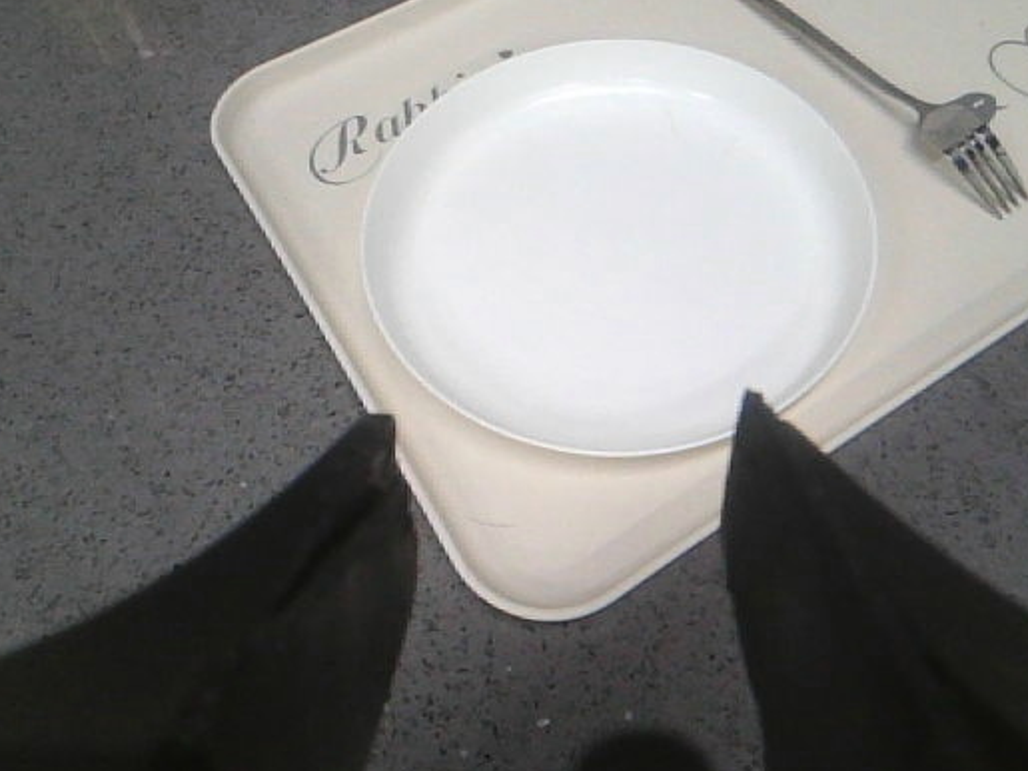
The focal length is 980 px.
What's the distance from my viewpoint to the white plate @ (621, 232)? 368 mm
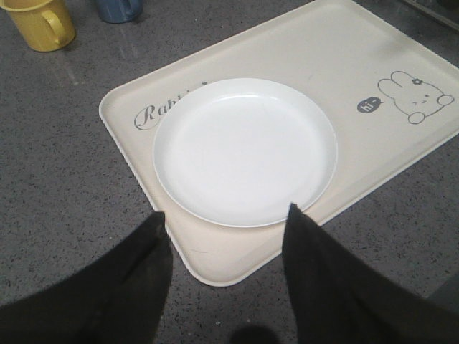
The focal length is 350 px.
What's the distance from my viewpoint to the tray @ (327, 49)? 456 mm
